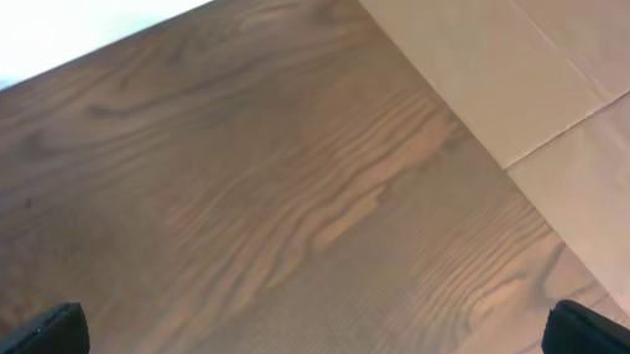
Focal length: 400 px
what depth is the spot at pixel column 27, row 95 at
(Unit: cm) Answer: 46.2 cm
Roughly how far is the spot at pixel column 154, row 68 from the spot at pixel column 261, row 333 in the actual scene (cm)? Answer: 33.9 cm
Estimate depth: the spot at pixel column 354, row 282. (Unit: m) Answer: 0.448 m
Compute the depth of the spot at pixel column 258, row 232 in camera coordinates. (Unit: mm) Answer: 450 mm
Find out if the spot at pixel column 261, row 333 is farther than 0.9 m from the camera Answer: no
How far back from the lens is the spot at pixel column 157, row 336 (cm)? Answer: 39.7 cm
